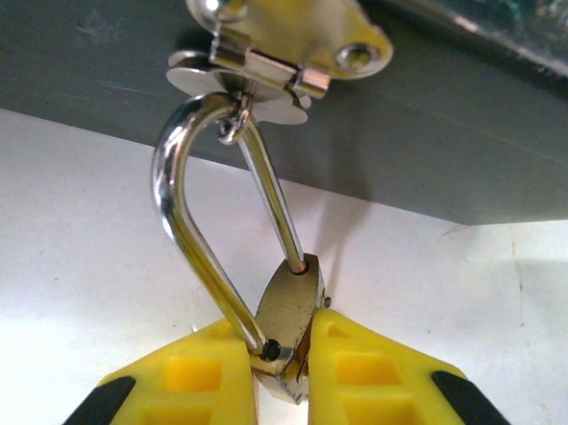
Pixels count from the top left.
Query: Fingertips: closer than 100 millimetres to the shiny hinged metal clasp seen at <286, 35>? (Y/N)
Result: Y.
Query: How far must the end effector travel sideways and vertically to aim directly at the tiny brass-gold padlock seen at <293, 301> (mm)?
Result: 3 right, then 4 up
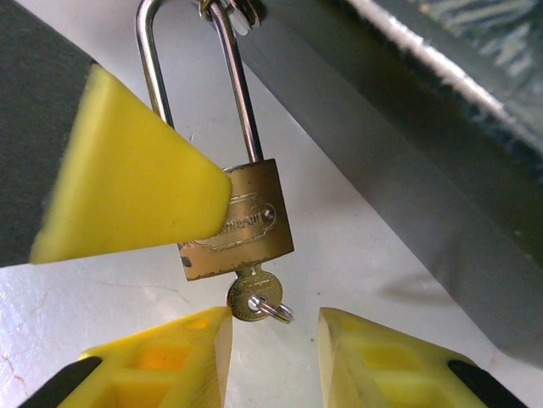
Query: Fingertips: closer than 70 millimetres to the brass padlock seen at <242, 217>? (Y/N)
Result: Y.
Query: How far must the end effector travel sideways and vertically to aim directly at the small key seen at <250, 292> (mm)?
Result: 6 left, then 12 up
